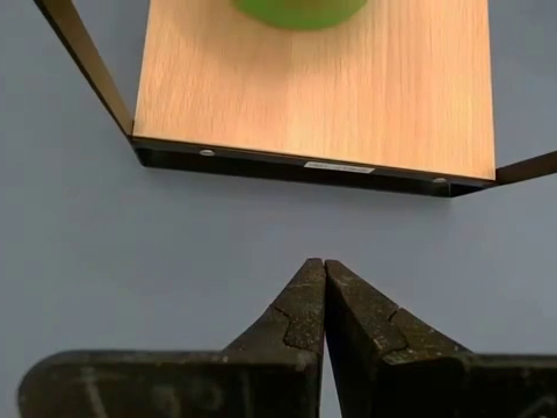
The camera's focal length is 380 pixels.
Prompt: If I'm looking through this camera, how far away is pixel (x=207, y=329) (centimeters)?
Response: 22.5 centimeters

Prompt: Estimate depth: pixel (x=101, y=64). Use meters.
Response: 0.127 meters

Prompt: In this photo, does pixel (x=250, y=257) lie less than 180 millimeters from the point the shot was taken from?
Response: no

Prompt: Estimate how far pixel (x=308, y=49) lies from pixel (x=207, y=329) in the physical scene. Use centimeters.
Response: 17.1 centimeters

